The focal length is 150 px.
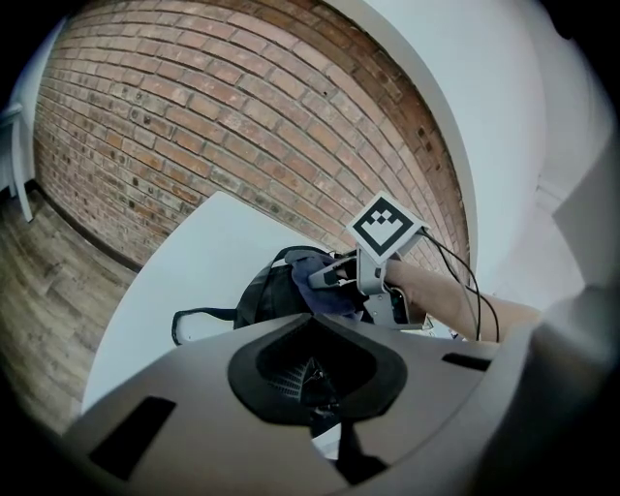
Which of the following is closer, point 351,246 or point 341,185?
point 341,185

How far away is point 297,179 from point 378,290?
433 mm

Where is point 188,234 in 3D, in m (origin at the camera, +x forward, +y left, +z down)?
(0.253, 0.250, -0.019)

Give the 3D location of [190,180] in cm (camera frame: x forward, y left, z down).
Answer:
(39.9, 41.0, -21.9)

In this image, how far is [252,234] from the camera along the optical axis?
1.297 ft

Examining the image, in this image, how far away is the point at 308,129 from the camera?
0.380 meters

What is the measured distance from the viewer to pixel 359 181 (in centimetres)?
50.4

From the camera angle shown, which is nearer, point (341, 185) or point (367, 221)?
point (367, 221)

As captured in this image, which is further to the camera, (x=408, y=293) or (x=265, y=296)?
(x=265, y=296)

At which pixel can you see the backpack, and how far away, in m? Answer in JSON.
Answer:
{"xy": [261, 290], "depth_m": 0.229}

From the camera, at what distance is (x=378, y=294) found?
0.159m

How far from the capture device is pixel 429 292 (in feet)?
0.455

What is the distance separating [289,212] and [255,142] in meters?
0.264

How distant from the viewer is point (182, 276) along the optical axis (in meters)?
0.194

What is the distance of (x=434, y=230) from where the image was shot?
72.5 cm

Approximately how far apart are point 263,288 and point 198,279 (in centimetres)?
11.5

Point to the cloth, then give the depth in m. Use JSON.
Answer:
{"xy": [326, 294], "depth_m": 0.233}

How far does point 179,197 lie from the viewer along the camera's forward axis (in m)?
0.421

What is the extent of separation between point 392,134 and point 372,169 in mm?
151
